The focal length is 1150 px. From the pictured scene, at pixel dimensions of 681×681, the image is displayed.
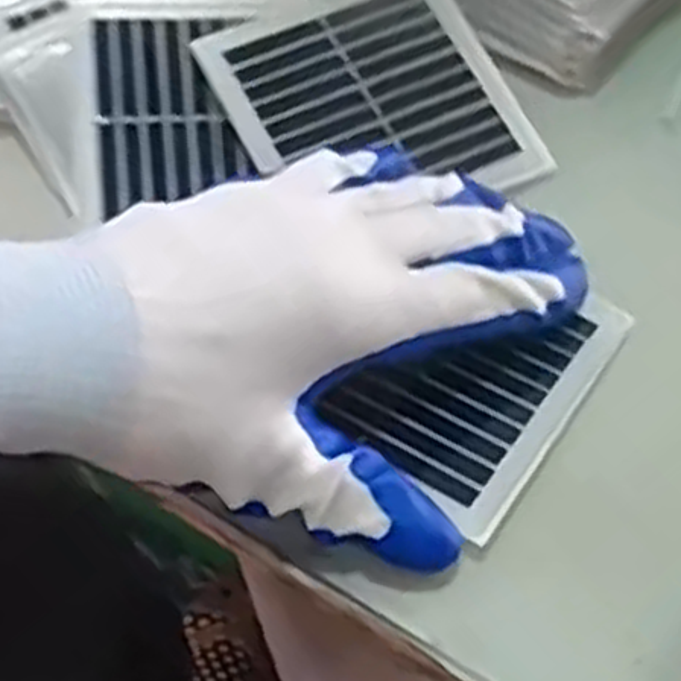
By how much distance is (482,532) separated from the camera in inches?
12.43

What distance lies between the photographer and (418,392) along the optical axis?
0.345 m

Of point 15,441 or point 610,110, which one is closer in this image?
point 15,441

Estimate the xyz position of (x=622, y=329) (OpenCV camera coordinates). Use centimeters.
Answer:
(8.8, -0.3, 35.8)

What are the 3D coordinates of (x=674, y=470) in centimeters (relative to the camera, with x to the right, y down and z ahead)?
(9.9, 3.9, 33.6)

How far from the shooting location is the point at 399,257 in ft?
1.067

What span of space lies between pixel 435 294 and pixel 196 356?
73 mm

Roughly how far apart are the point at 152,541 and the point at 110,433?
67.3cm

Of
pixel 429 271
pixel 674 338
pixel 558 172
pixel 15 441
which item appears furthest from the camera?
pixel 558 172

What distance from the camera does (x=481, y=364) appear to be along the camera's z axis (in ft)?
1.147

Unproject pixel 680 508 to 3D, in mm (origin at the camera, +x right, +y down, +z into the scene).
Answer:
(99, 49, 330)

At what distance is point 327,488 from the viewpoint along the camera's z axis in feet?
1.002

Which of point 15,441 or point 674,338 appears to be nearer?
point 15,441

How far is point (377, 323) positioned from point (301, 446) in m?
0.039

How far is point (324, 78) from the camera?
411 mm

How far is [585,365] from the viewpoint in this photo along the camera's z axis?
0.351 metres

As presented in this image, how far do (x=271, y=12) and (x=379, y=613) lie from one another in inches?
8.67

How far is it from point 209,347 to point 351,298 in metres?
0.043

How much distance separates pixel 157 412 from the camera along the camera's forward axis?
0.283 metres

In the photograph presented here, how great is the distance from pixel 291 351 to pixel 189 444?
1.38 inches

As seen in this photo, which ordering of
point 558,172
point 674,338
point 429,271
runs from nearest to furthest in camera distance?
point 429,271
point 674,338
point 558,172

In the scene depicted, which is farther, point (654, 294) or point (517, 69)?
point (517, 69)

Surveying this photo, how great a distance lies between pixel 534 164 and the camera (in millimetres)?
404
